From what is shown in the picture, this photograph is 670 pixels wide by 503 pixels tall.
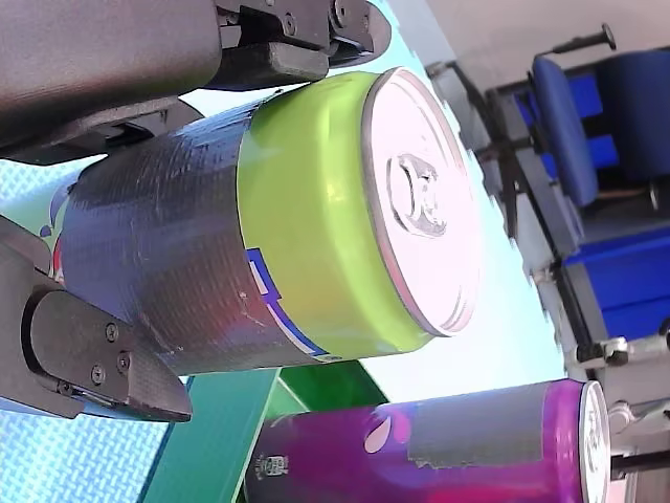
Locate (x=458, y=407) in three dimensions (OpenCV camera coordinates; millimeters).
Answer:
(60, 42, 241)

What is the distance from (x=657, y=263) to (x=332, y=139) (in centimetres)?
297.8

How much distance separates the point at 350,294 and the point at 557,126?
1.885 meters

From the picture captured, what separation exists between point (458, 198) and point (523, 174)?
262.6cm

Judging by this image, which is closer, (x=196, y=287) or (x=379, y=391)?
(x=196, y=287)

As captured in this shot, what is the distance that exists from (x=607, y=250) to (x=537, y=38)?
89.9 centimetres

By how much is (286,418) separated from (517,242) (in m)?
2.278

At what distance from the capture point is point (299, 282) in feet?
0.394

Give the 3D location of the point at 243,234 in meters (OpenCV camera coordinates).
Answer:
(-0.007, -0.009, 0.123)

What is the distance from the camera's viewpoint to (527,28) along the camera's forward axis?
2.181 metres

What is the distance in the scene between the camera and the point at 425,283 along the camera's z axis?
0.123 m

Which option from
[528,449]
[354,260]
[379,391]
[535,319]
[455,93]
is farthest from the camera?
[455,93]

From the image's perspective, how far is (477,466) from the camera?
22.1 centimetres

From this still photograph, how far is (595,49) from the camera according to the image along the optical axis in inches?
83.96

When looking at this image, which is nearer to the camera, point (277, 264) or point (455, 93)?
point (277, 264)

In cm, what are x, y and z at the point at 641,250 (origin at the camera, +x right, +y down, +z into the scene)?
(139.2, -14.5, 243.6)

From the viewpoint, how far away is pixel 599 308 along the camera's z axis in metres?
2.970

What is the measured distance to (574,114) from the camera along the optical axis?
1.937 m

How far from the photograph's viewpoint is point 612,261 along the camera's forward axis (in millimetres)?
2732

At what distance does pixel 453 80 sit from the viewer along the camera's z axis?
2.226 metres

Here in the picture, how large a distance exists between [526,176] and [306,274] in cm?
273.1

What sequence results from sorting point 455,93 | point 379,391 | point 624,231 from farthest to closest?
point 624,231
point 455,93
point 379,391

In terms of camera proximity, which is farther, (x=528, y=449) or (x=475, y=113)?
(x=475, y=113)
